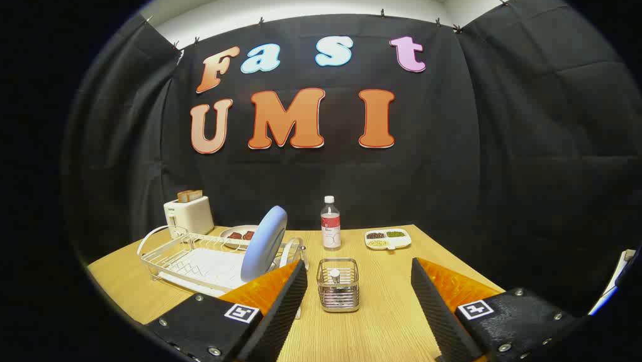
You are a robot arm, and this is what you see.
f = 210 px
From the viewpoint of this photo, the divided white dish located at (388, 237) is 24.2 in away.
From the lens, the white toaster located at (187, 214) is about 24.3 in away.
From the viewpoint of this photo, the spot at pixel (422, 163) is 31.7 in away.
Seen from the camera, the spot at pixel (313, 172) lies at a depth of 34.1 in.
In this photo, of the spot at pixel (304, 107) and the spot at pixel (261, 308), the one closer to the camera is the spot at pixel (261, 308).
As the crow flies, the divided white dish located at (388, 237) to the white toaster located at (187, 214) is 27.4 in.
